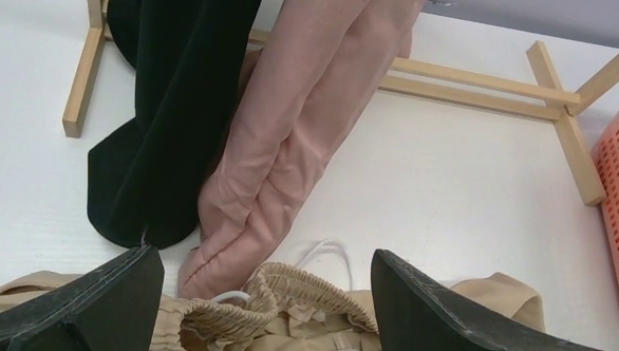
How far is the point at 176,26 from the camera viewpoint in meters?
0.236

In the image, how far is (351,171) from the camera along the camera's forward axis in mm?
488

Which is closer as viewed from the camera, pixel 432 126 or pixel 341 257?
pixel 341 257

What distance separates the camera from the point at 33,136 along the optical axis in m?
0.395

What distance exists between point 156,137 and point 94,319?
18.3cm

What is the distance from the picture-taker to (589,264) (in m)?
0.520

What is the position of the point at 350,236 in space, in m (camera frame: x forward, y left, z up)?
(0.442, -0.039, -0.059)

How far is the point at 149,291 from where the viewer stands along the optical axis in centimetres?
13.1

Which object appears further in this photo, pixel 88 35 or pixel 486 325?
pixel 88 35

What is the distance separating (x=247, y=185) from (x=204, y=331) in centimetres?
9.9

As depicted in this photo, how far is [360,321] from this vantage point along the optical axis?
1.136ft

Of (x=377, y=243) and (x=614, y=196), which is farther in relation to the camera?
(x=614, y=196)

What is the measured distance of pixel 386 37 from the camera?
0.785 feet

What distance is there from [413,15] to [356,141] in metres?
0.268

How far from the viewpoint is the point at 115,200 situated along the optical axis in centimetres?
32.0

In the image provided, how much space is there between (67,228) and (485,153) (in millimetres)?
466

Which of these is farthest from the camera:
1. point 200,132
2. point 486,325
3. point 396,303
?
point 200,132

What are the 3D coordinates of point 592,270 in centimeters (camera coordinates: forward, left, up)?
(51.7, -31.2, -10.5)

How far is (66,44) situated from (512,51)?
0.613 m

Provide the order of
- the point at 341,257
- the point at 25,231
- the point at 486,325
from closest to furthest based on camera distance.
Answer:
the point at 486,325 → the point at 25,231 → the point at 341,257

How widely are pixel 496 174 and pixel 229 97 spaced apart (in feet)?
1.335

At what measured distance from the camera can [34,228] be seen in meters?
0.352

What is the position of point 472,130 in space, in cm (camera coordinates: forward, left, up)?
(58.6, -20.1, 5.5)
